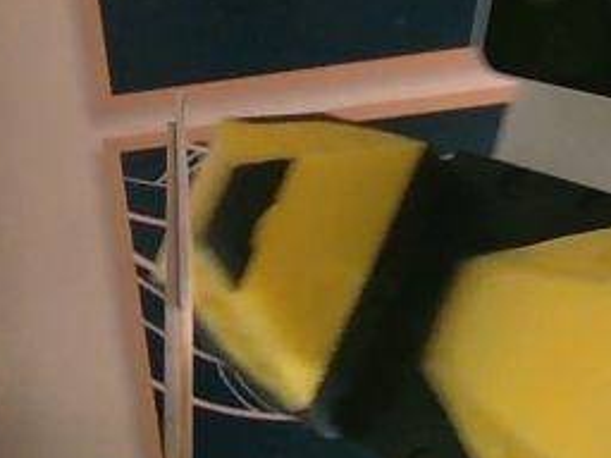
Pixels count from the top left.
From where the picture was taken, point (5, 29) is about 66 cm away.
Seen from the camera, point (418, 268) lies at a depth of 21 cm.
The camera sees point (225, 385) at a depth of 71 cm.
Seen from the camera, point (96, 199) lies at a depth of 69 cm.
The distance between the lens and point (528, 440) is 12 cm.
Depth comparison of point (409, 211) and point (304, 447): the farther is point (304, 447).
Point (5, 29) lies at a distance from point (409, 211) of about 54 cm.
